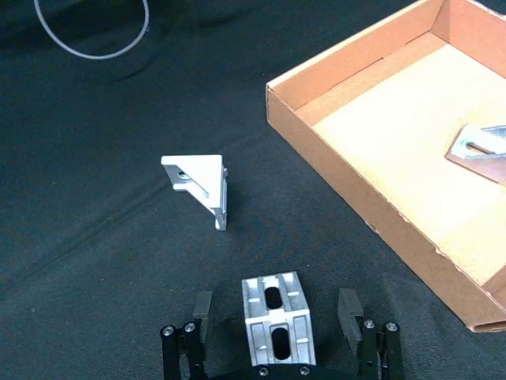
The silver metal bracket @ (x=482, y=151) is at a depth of 23 centimeters.
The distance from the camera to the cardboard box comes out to 26 centimeters.
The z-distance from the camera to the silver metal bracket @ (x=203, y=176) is 19 centimeters.
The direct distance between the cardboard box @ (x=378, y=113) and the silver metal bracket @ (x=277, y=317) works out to 19 centimeters.
